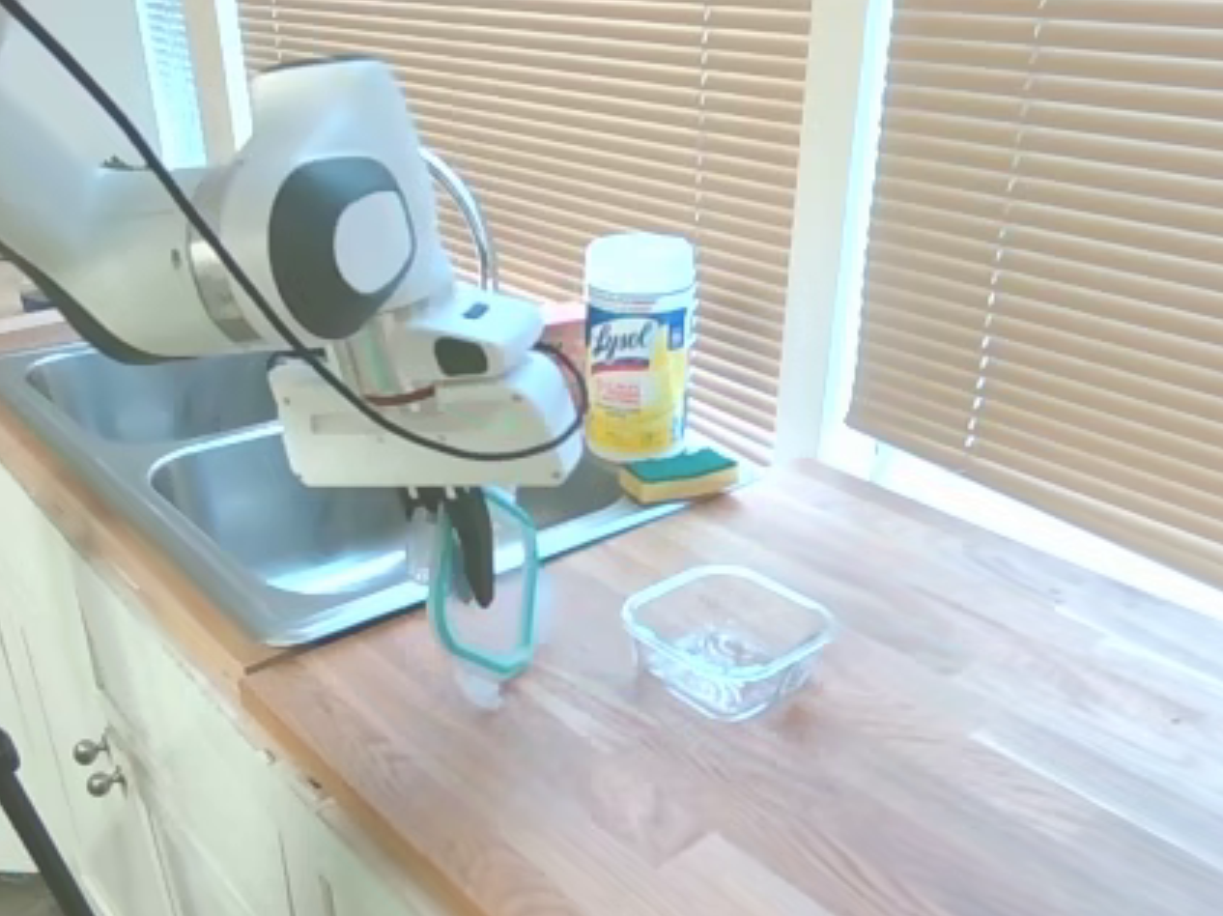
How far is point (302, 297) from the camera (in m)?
0.550
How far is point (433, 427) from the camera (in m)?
0.709
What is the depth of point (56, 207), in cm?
55.0
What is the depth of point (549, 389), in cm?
67.6
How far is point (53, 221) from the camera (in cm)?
54.9
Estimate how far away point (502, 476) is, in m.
0.713
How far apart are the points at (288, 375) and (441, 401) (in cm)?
11.8
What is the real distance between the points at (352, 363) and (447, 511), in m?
0.123
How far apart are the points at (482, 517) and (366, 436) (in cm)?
9.3
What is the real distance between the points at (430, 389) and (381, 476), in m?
0.083
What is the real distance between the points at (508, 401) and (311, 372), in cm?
14.5
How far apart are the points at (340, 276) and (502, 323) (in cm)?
12.9
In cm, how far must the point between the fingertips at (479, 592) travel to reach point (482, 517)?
6.1
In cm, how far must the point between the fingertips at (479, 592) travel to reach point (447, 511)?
7.3
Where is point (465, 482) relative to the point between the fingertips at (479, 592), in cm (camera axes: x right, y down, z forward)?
-0.3, -7.0, -6.7
